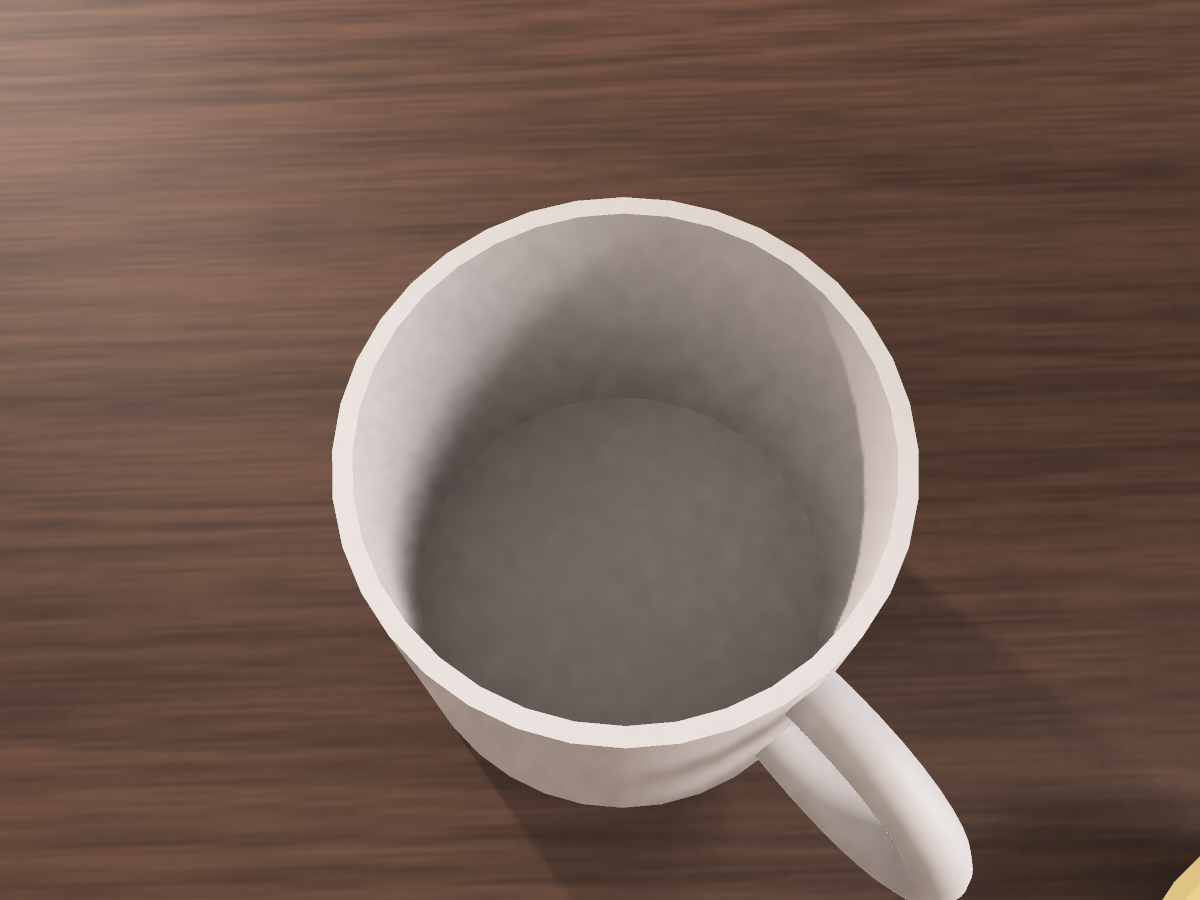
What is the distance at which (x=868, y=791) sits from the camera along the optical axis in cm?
18.7

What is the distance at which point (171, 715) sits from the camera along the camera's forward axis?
25.8 cm

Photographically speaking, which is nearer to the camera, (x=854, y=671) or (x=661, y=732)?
(x=661, y=732)

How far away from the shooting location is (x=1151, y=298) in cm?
28.9

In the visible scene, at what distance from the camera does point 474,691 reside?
18.2cm

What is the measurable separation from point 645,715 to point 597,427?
61 mm

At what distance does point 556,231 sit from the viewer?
0.691 feet

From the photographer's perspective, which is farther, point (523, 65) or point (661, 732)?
point (523, 65)

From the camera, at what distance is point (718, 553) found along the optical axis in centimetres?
26.5

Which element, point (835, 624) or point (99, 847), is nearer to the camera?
point (835, 624)

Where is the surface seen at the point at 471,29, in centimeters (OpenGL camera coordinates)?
(-3.1, 10.1, -31.7)

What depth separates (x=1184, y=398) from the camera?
0.280 m

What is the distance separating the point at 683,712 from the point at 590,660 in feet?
0.068

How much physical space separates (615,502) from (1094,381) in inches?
4.20

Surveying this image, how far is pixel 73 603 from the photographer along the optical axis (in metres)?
0.267

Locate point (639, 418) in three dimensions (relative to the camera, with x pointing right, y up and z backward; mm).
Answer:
(8, 7, -276)

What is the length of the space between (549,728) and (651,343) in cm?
9.4
